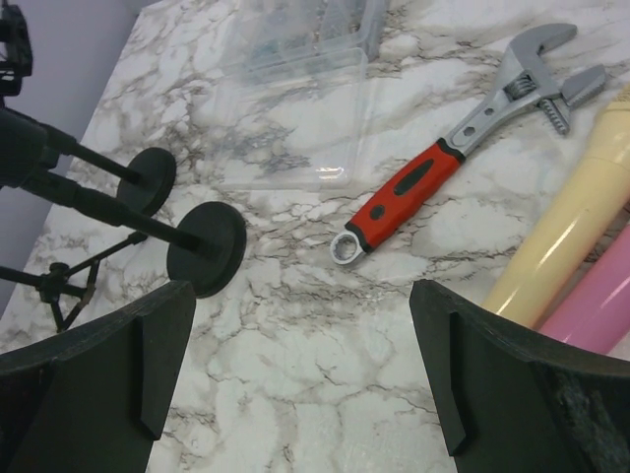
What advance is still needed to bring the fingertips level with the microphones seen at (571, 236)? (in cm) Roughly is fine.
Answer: That'd be 6cm.
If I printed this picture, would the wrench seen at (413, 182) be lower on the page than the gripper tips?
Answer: No.
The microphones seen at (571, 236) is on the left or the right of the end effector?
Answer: My answer: right.
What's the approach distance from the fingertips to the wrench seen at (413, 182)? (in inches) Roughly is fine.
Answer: The wrench seen at (413, 182): 6in.
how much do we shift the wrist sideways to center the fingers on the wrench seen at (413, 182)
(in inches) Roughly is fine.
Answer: About 3in to the right, I think.
